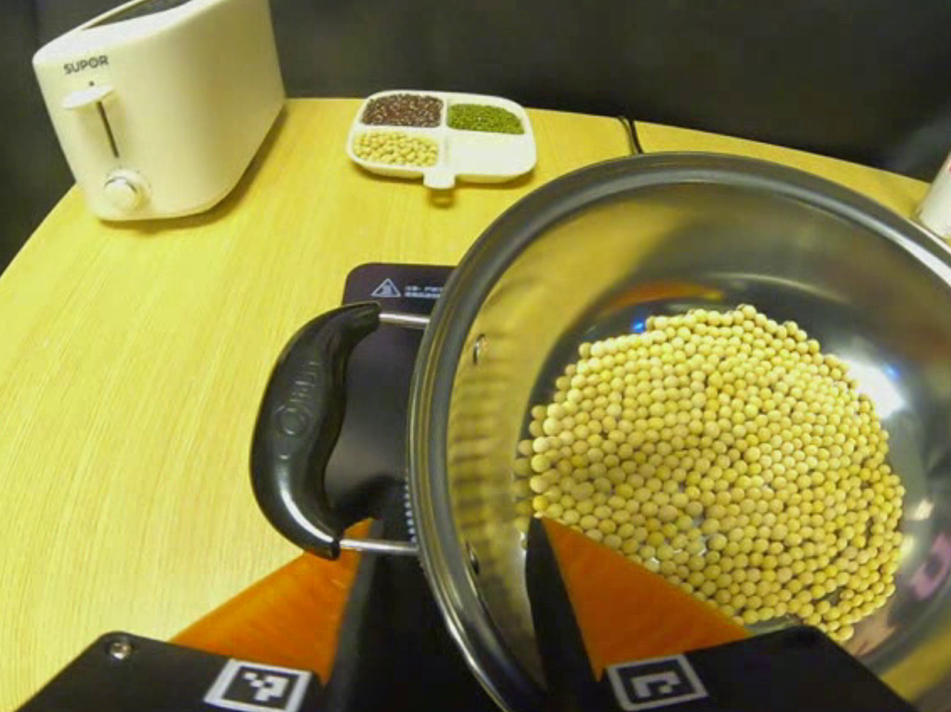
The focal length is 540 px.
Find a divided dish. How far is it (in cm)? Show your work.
Pixel: (441, 135)
Endpoints: (346, 141), (535, 141)
Size in the image = 535 − 346 = 189 px
True size ≈ 14.3 cm
Distance = focal length × true size ÷ size in the image = 540 × 14.3 ÷ 189 = 40.9 cm
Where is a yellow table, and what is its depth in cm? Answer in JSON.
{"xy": [96, 444], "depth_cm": 20.9}
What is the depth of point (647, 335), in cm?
21.0
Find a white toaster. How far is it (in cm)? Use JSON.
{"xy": [163, 99], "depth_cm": 24.5}
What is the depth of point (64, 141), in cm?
25.3
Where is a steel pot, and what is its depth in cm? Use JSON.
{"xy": [716, 444], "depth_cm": 18.2}
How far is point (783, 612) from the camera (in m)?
0.134
